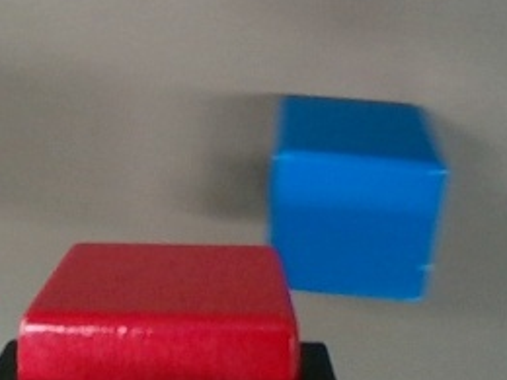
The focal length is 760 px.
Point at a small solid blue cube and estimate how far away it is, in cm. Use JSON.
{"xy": [357, 186], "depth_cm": 22.3}
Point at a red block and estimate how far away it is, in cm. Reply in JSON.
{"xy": [158, 351], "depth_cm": 13.6}
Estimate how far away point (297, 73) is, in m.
0.261
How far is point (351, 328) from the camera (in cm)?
29.9
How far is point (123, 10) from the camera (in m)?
0.259
